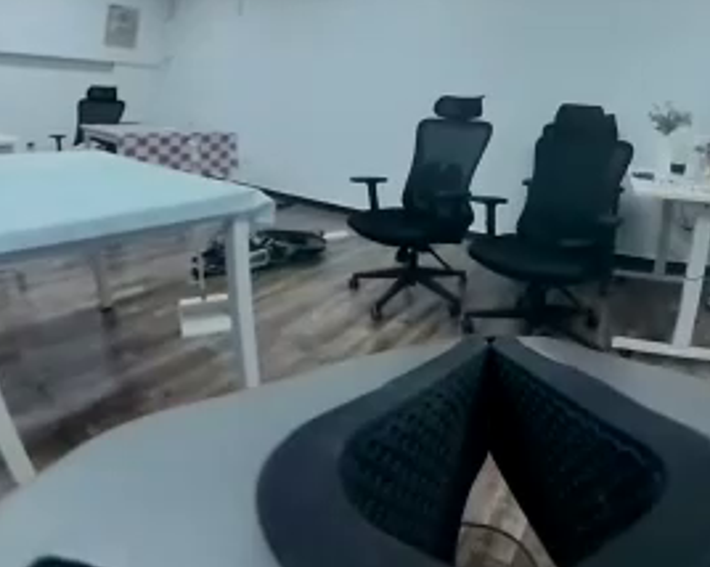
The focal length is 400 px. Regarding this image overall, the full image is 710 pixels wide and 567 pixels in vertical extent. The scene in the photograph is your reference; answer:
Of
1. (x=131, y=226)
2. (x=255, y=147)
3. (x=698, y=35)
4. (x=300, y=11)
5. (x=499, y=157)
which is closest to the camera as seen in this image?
(x=131, y=226)

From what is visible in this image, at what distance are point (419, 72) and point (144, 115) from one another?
4112 mm

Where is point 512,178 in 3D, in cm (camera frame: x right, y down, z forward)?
(117.2, -75.5, 279.5)

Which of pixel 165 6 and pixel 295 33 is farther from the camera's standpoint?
pixel 165 6

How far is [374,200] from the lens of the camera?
224.6 centimetres

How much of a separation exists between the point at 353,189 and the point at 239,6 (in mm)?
2673

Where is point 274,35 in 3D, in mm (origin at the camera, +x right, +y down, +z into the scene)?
(-1009, -2527, 3833)

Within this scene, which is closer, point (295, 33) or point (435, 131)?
point (435, 131)

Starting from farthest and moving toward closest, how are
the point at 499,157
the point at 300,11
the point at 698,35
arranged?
the point at 300,11 > the point at 499,157 > the point at 698,35

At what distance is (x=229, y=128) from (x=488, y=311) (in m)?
3.967

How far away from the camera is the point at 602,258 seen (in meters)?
1.449

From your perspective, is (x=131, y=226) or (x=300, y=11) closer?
(x=131, y=226)

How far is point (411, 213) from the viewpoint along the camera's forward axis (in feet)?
7.283

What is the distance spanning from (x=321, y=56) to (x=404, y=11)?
3.255ft

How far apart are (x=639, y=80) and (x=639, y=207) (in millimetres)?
912

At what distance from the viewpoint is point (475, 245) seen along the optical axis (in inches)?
65.19

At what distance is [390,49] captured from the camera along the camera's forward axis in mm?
3066

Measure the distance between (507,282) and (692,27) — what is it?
2.155 m

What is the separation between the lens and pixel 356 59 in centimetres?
330.7

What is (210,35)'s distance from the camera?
4.453 metres

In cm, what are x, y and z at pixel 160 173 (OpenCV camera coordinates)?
(-68.0, -33.4, 136.4)

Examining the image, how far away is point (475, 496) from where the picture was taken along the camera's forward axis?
3.580ft

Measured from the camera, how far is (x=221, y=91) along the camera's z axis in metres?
4.547
